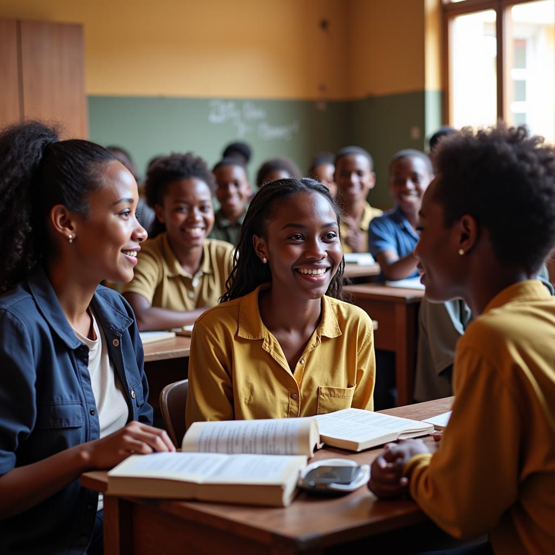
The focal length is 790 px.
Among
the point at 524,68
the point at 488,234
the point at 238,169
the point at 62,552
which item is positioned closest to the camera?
the point at 488,234

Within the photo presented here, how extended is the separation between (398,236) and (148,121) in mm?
4217

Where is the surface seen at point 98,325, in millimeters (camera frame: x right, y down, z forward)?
(-412, 111, 1816)

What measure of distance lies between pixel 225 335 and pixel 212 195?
1.79 meters

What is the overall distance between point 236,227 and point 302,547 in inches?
154

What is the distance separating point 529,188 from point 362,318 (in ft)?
2.89

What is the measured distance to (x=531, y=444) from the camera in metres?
1.18

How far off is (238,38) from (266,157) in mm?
1279

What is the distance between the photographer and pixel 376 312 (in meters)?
3.83

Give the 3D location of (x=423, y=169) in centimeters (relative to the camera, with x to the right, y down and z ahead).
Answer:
(83, -62, 450)

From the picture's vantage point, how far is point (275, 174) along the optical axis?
216 inches

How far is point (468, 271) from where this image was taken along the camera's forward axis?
4.34 ft

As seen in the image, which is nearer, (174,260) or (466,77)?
(174,260)

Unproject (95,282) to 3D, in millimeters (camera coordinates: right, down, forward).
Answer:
(-403, 10, 1746)

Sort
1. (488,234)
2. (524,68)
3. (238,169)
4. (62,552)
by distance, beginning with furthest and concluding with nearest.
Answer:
(524,68) → (238,169) → (62,552) → (488,234)

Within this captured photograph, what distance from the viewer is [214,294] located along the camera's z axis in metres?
3.44

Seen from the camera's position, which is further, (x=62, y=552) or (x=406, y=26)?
(x=406, y=26)

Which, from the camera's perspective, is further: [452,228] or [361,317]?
[361,317]

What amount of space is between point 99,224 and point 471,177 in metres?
0.84

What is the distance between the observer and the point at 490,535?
1.32 m

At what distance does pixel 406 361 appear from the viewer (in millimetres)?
3689

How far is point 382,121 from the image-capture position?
865 cm

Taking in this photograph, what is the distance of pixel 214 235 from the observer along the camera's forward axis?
16.1 ft
